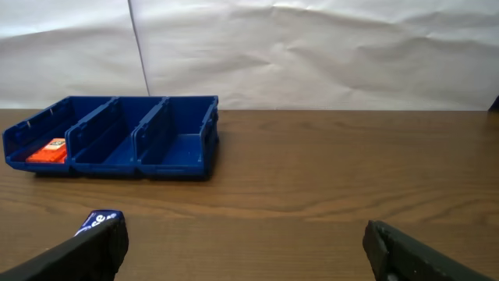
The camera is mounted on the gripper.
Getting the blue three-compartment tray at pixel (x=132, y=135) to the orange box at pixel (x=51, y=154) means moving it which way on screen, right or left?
left
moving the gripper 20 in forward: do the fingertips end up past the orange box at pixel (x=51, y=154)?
Yes.
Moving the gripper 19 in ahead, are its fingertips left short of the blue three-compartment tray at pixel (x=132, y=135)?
No.
